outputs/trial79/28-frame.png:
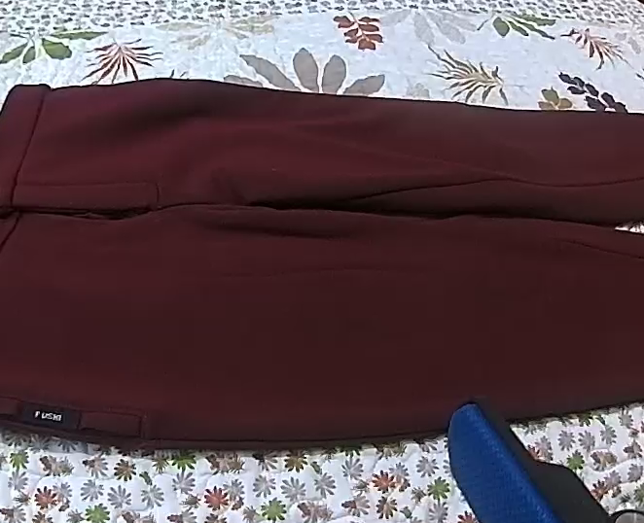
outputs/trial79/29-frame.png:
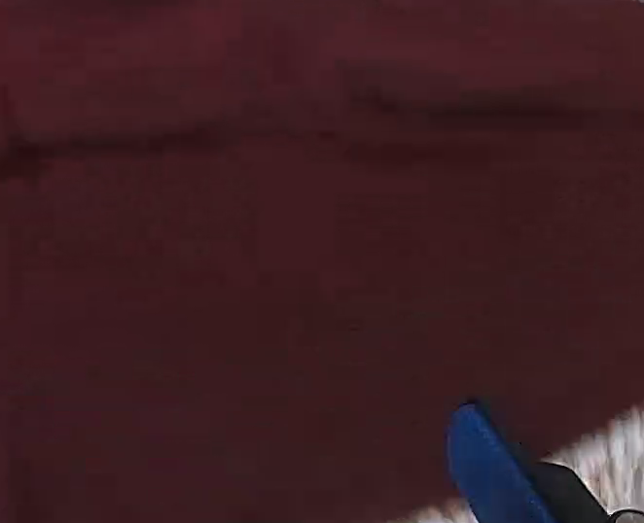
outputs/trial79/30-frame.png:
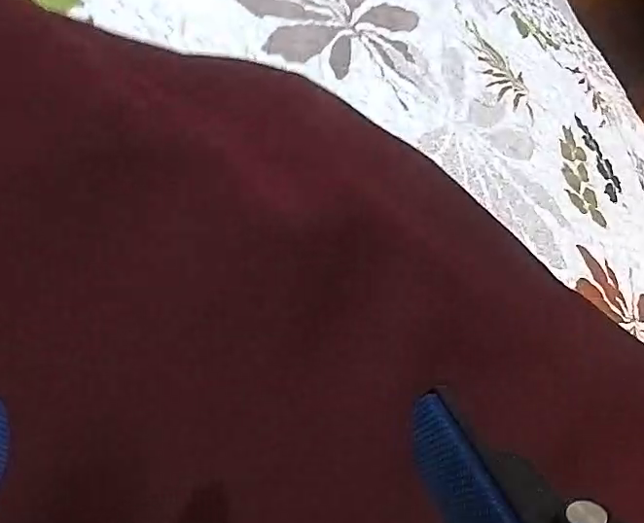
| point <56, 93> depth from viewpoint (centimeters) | 15.0 |
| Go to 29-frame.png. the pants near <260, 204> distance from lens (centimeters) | 24.9 |
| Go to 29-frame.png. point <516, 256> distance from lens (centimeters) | 29.1 |
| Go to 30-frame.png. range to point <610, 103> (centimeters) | 66.3 |
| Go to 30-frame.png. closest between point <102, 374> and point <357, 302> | point <102, 374> |
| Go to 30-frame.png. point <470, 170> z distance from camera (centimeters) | 35.1 |
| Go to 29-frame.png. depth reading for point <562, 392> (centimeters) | 27.6 |
